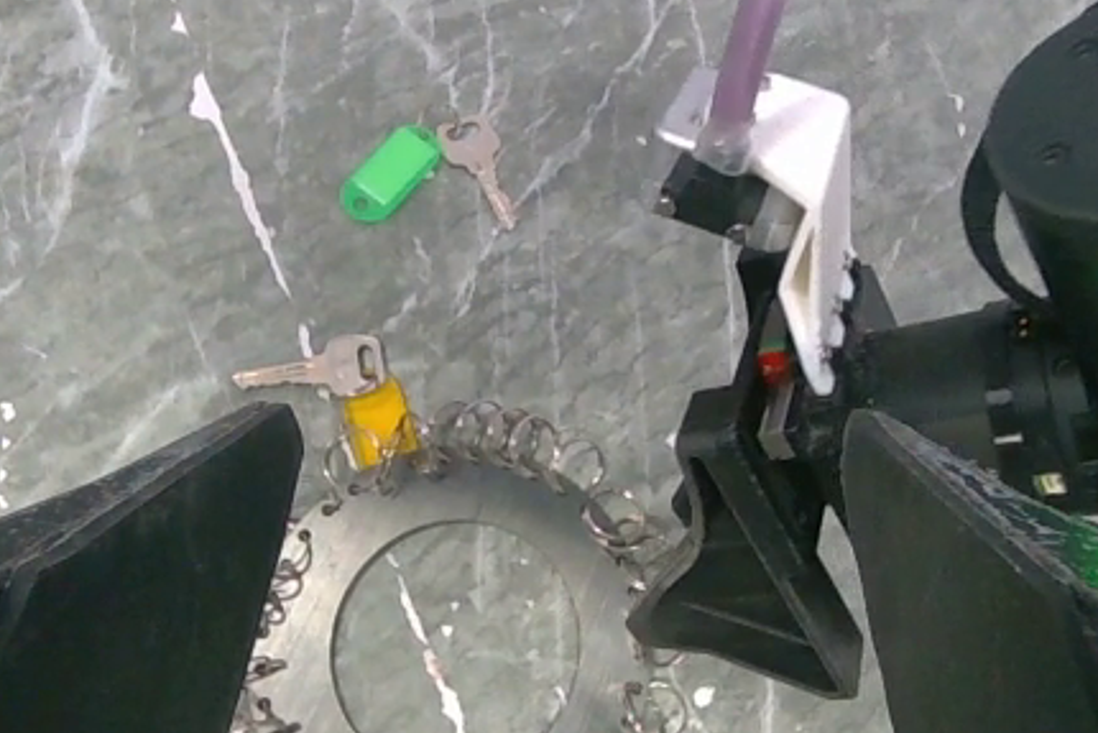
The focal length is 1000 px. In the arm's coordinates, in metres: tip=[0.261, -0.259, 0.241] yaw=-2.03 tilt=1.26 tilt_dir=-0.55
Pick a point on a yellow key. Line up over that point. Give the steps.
Yellow key: pixel (376, 425)
Spot straight below the gripper: (455, 590)
Error right in the image ≈ -0.032 m
Error up in the image ≈ 0.058 m
Image right, in the arm's axes = (cos(yaw), sin(yaw)) = (cos(-2.03), sin(-2.03)) = (-0.443, -0.896)
Image up, in the arm's axes = (-sin(yaw), cos(yaw)) = (0.896, -0.443)
Move = error right · image right + error up · image up = -0.032 · (-0.443, -0.896) + 0.058 · (0.896, -0.443) = (0.066, 0.003) m
New position = tip + move = (0.261, -0.259) + (0.066, 0.003) = (0.327, -0.256) m
Distance to move = √(0.066² + 0.003²) = 0.066 m
Already lined up (within 0.02 m)? 0.066 ≥ 0.02, so no
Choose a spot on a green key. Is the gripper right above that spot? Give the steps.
Green key: pixel (399, 172)
Spot straight below the gripper: (455, 590)
Error right in the image ≈ -0.032 m
Error up in the image ≈ 0.159 m
Image right, in the arm's axes = (cos(yaw), sin(yaw)) = (cos(-2.03), sin(-2.03)) = (-0.443, -0.896)
Image up, in the arm's axes = (-sin(yaw), cos(yaw)) = (0.896, -0.443)
Move = error right · image right + error up · image up = -0.032 · (-0.443, -0.896) + 0.159 · (0.896, -0.443) = (0.157, -0.042) m
New position = tip + move = (0.261, -0.259) + (0.157, -0.042) = (0.418, -0.301) m
Distance to move = √(0.157² + (-0.042)²) = 0.163 m
Lined up (within 0.02 m)? 0.163 ≥ 0.02, so no
